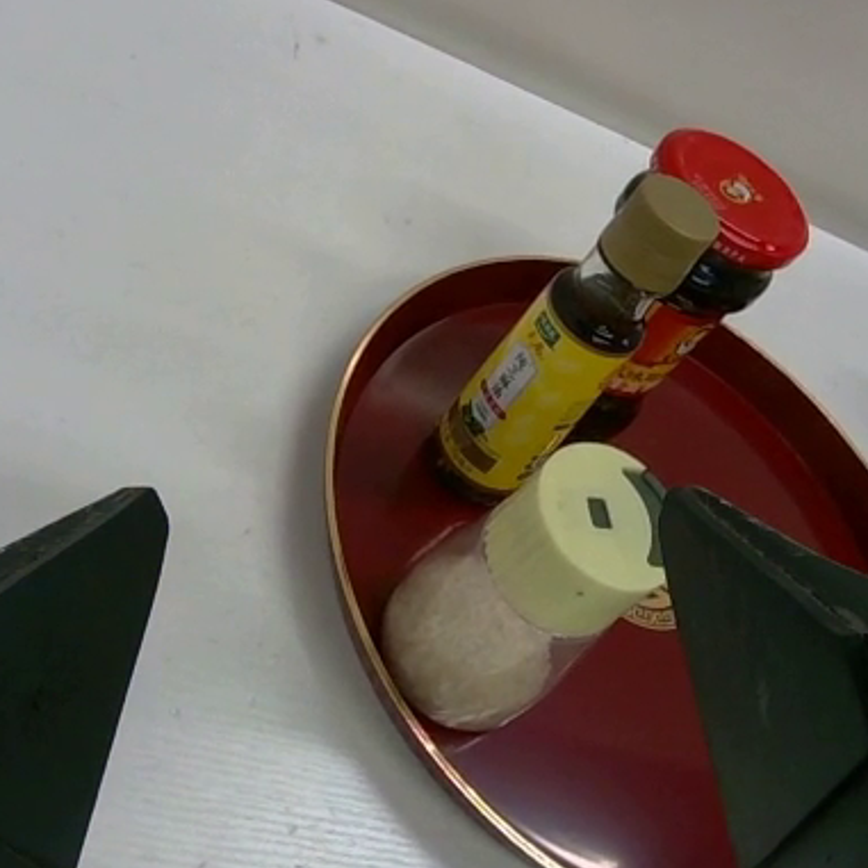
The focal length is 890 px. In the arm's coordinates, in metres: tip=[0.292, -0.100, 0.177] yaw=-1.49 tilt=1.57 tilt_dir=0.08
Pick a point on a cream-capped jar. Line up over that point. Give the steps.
Cream-capped jar: pixel (511, 588)
Where the gripper would land: (185, 785)
Offset right in the picture ~ 0.064 m
Offset up in the picture ~ 0.037 m
Picture right, in the arm's axes = (cos(yaw), sin(yaw)) = (cos(-1.49), sin(-1.49)) = (0.081, -0.997)
Picture up, in the arm's axes = (-sin(yaw), cos(yaw)) = (0.997, 0.081)
Move = offset right * picture right + offset up * picture up = 0.064 * (0.081, -0.997) + 0.037 * (0.997, 0.081) = (0.042, -0.061) m
Target = tip + move = (0.292, -0.100) + (0.042, -0.061) = (0.334, -0.161) m
Length of the move = sqrt(0.042**2 + (-0.061)**2) = 0.074 m
Lined up before the move (within 0.02 m)? 0.074 >= 0.02, so no
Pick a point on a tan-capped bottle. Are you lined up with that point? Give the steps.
Tan-capped bottle: pixel (557, 363)
Where the gripper would land: (185, 785)
Offset right in the picture ~ 0.081 m
Offset up in the picture ~ 0.120 m
Picture right, in the arm's axes = (cos(yaw), sin(yaw)) = (cos(-1.49), sin(-1.49)) = (0.081, -0.997)
Picture up, in the arm's axes = (-sin(yaw), cos(yaw)) = (0.997, 0.081)
Move = offset right * picture right + offset up * picture up = 0.081 * (0.081, -0.997) + 0.120 * (0.997, 0.081) = (0.126, -0.071) m
Target = tip + move = (0.292, -0.100) + (0.126, -0.071) = (0.418, -0.171) m
Length of the move = sqrt(0.126**2 + (-0.071)**2) = 0.145 m
Lined up (within 0.02 m)? 0.145 >= 0.02, so no
